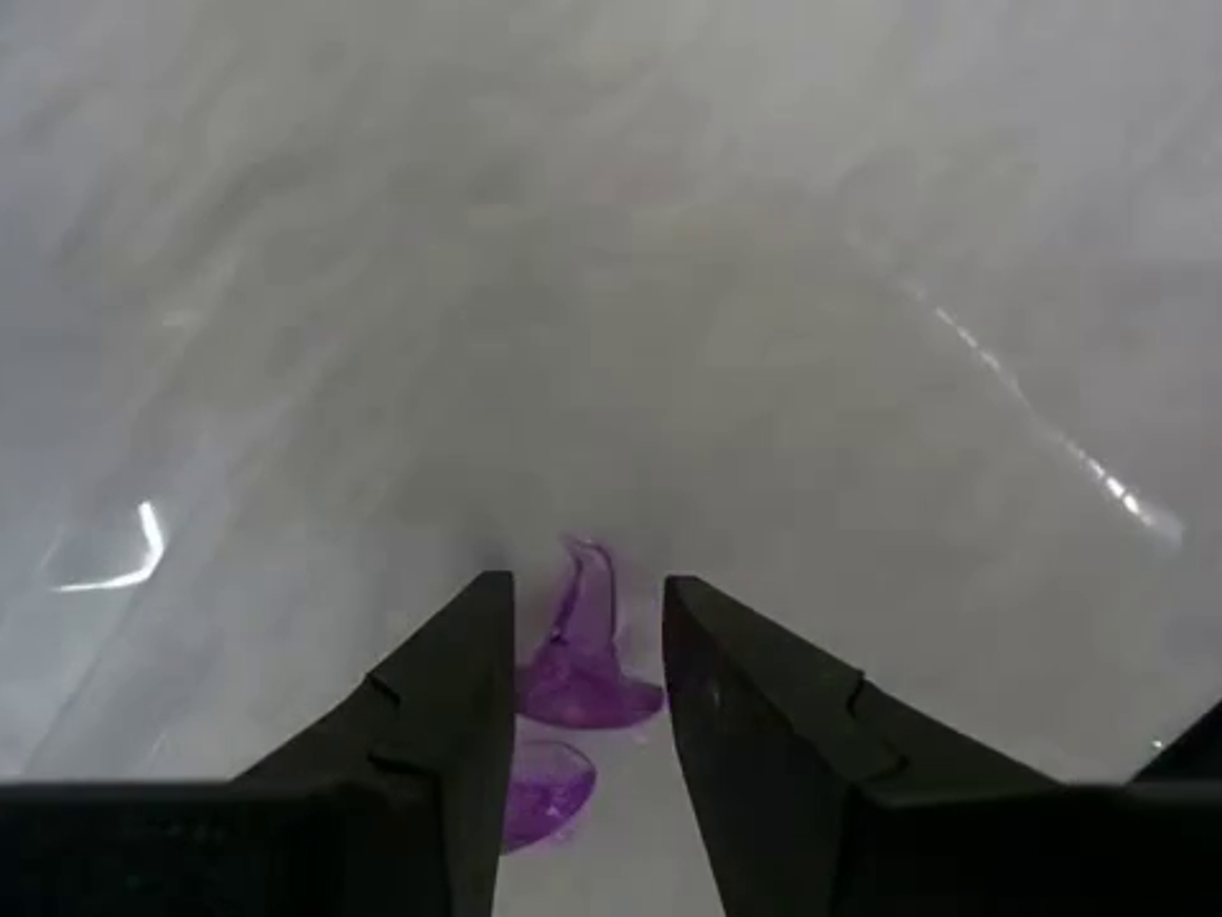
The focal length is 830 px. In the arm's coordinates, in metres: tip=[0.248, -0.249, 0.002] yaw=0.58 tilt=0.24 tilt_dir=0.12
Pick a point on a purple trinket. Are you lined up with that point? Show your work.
Purple trinket: pixel (586, 676)
Where the gripper would land: (581, 589)
Gap right in the image ≈ 0.001 m
Gap up in the image ≈ -0.014 m
Image right, in the arm's axes = (cos(yaw), sin(yaw)) = (cos(0.58), sin(0.58)) = (0.836, 0.548)
Image up, in the arm's axes = (-sin(yaw), cos(yaw)) = (-0.548, 0.836)
Move = gap right × image right + gap up × image up = 0.001 × (0.836, 0.548) + (-0.014) × (-0.548, 0.836) = (0.009, -0.011) m
Target = tip + move = (0.248, -0.249) + (0.009, -0.011) = (0.257, -0.260) m
Distance to move = √(0.009² + (-0.011)²) = 0.014 m
Lined up (within 0.02 m)? 0.014 < 0.02, so yes
